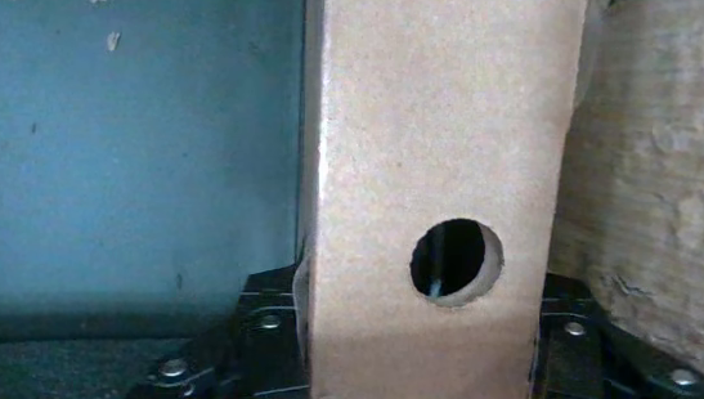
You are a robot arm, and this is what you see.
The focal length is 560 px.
Q1. Check whether the distance from the camera to the spot at pixel (268, 41) is below 0.4 m. (yes/no)
A1. Yes

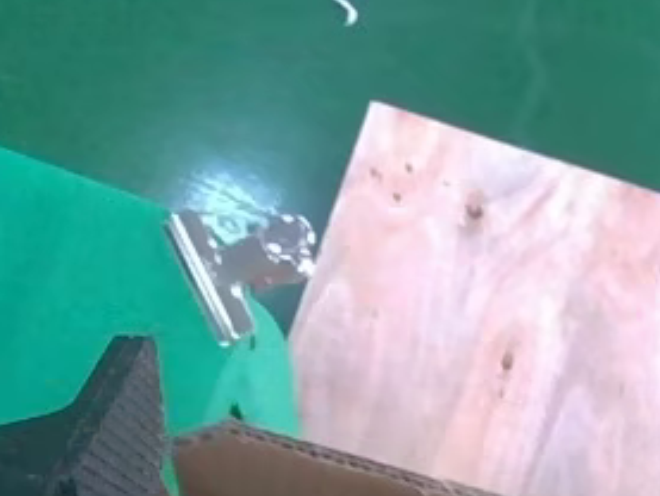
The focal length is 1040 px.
Q2. Check whether the distance from the camera to the spot at pixel (5, 397) is below 0.2 m. (yes/no)
A2. No

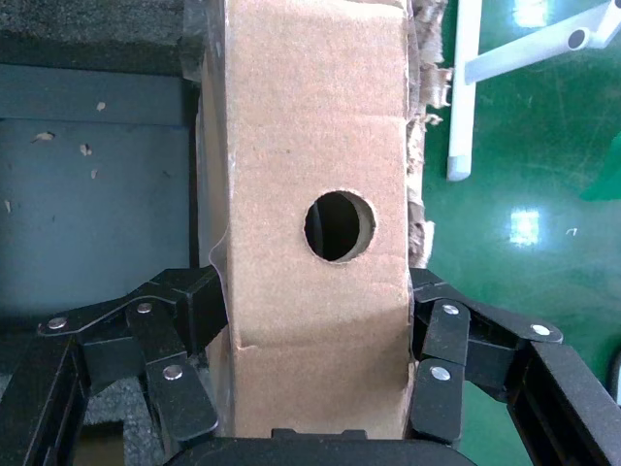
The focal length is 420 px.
Q3. Check whether the distance from the camera to the spot at pixel (273, 318) is below 0.24 m. (yes/no)
A3. Yes

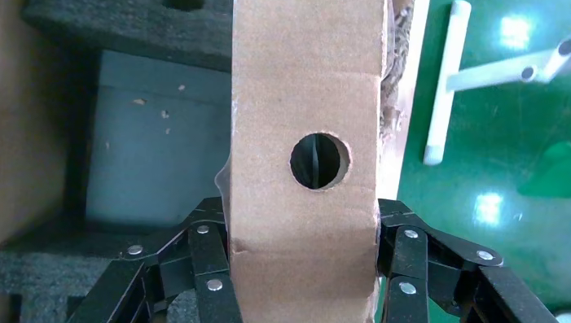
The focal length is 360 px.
Q4. Check whether the distance from the camera to the spot at pixel (244, 68) is below 0.15 m. (yes/no)
A4. Yes

